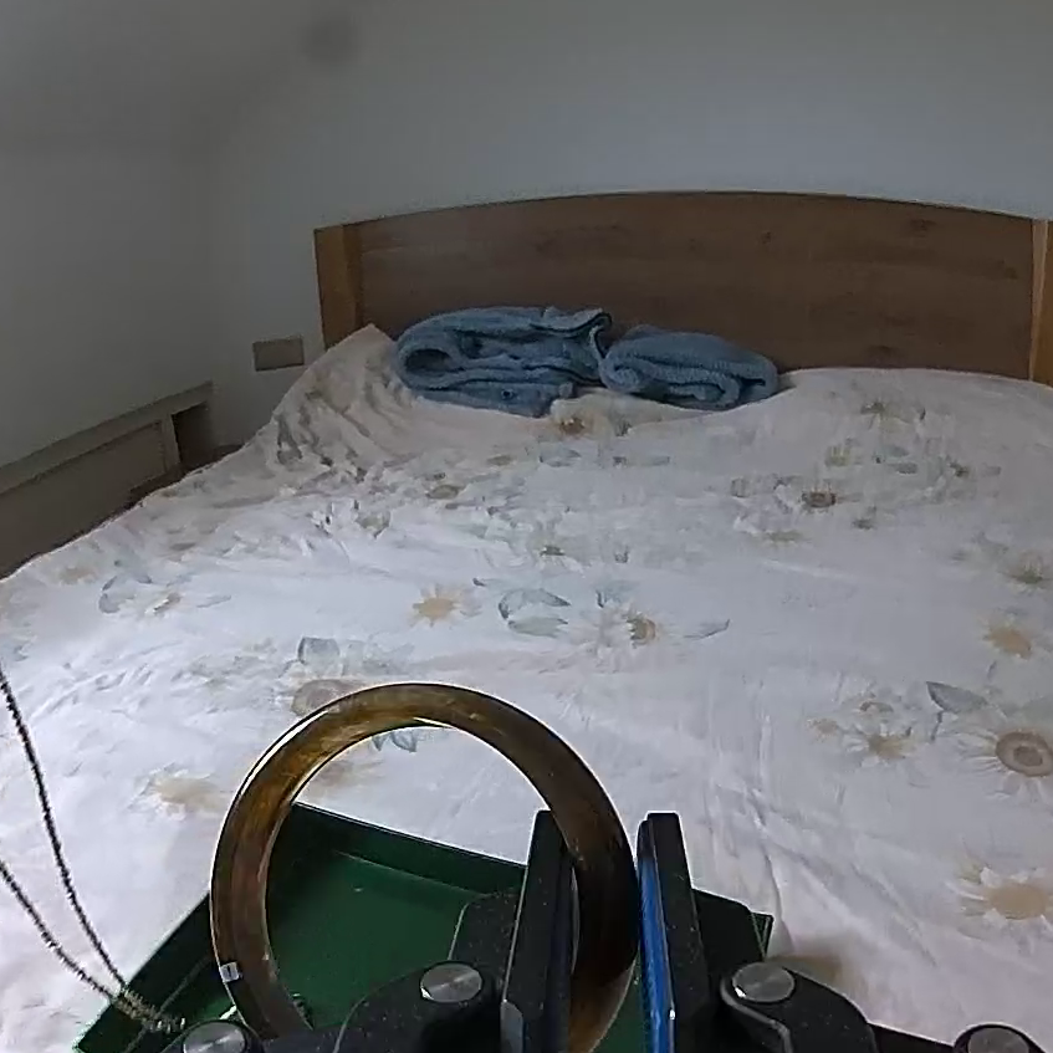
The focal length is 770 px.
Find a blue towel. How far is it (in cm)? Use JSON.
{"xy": [674, 367], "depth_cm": 139.4}
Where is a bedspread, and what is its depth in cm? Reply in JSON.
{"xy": [950, 709], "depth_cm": 56.6}
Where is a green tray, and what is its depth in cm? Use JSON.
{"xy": [363, 905], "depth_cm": 41.5}
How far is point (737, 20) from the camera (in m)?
1.34
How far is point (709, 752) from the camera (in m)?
0.54
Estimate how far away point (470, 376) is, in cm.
142.5
